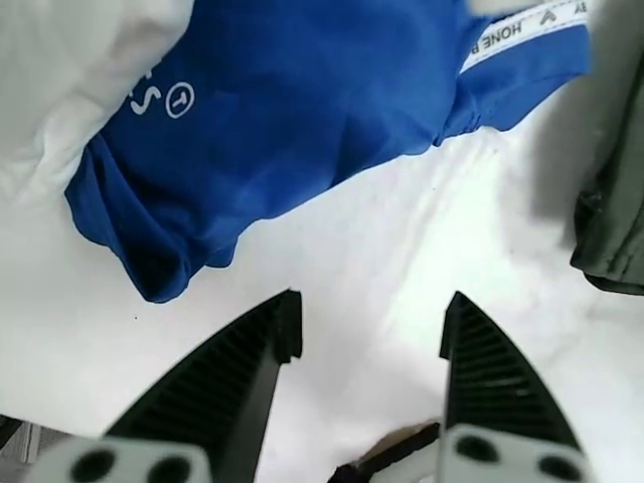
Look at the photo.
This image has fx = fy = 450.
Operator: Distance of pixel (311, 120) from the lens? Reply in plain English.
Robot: It's 5.8 in away.
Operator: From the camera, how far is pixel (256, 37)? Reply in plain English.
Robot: 5.6 in from the camera.
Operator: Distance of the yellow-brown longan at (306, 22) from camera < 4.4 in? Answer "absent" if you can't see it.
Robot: absent
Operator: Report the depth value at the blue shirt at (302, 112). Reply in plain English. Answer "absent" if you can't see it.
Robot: Its depth is about 5.8 in.
